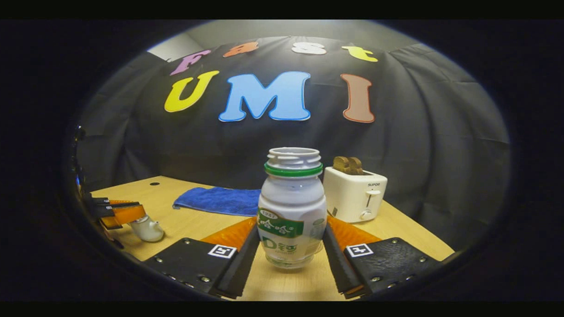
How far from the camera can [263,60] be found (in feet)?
1.802

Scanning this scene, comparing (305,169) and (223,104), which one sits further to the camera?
(223,104)

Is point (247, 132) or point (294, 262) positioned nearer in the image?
point (294, 262)

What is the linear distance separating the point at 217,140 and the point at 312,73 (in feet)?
1.657

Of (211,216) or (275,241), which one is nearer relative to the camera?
(275,241)

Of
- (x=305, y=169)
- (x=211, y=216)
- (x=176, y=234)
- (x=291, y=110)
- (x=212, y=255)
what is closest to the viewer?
(x=212, y=255)

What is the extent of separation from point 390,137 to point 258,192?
605mm

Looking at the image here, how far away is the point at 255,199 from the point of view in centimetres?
43.9

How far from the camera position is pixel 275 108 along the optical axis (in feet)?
1.815

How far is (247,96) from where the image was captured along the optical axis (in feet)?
1.830

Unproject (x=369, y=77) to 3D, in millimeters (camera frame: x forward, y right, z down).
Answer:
(518, 399, -441)

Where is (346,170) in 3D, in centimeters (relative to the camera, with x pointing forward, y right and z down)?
(38.4, 17.4, 3.4)

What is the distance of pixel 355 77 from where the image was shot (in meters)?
0.525

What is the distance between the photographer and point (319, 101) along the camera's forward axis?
1.783 ft

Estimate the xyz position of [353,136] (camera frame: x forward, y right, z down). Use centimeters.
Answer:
(55.0, 28.0, -10.6)

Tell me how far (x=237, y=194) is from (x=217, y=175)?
7.80 inches

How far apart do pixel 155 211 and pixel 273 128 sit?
52.9 cm

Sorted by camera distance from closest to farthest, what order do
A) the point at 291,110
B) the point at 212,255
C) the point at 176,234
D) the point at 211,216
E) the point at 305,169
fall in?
the point at 212,255
the point at 305,169
the point at 176,234
the point at 211,216
the point at 291,110

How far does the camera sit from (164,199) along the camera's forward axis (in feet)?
1.314

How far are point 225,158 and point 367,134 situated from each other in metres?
0.592

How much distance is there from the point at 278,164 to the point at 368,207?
0.328 meters

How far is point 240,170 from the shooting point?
596mm

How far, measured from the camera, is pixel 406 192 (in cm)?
52.5
